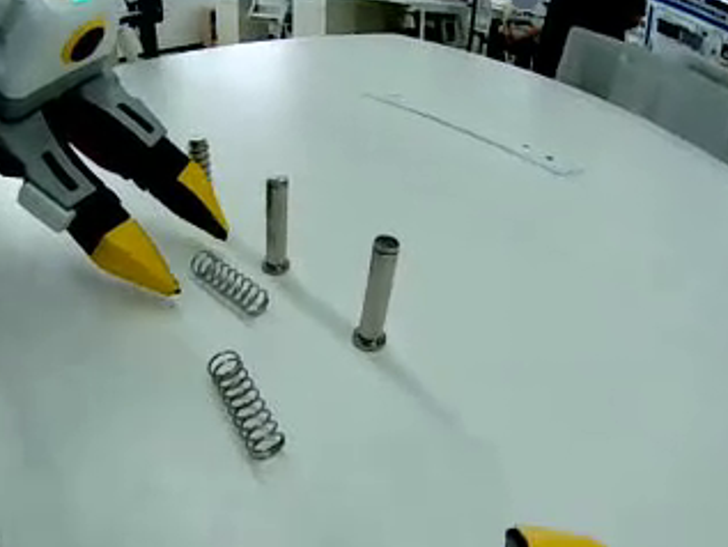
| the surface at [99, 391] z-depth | 19.0 centimetres. |
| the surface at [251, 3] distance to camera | 400.1 centimetres. |
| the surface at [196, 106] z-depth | 54.2 centimetres. |
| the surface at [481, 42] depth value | 384.8 centimetres. |
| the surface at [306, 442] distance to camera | 18.8 centimetres. |
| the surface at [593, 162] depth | 54.7 centimetres. |
